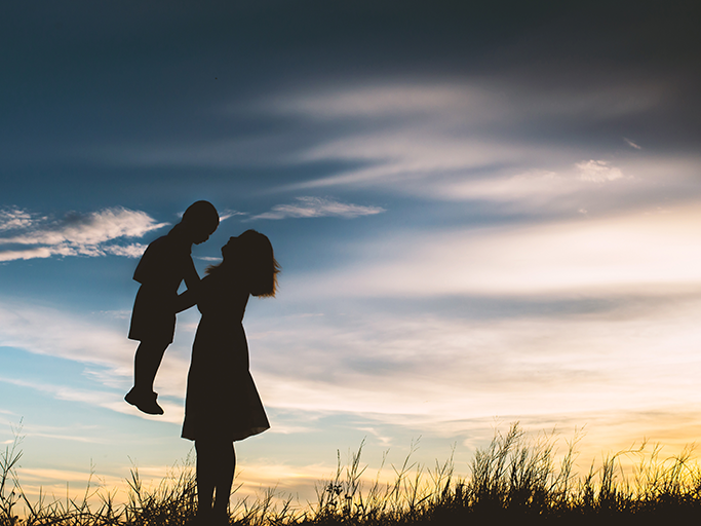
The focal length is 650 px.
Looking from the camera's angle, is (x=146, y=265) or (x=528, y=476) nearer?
(x=146, y=265)

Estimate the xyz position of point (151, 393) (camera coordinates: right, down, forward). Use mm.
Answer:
(-1640, 1076, 5297)

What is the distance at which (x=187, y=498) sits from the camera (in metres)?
5.15

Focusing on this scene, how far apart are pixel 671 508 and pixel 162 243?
5519mm

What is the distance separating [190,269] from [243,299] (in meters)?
0.61

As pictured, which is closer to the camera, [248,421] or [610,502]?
[248,421]

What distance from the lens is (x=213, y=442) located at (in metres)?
5.08

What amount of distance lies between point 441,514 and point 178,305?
305 centimetres

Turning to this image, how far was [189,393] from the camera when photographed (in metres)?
5.21

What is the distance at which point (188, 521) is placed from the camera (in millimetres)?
5013

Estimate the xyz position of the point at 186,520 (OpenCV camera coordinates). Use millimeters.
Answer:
(-1282, 2001, 5020)

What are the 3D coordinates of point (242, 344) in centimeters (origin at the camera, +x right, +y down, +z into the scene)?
(-89, 67, 531)

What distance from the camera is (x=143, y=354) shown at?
537cm

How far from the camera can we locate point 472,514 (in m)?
5.96

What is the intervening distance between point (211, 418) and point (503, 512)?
9.50 ft

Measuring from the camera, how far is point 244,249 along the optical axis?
536 cm

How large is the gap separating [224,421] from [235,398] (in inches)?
7.9

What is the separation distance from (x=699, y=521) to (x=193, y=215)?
5.39 meters

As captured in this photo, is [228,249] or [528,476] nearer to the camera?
[228,249]

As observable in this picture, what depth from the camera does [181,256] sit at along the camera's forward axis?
5.52 m

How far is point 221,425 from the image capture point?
16.7 ft
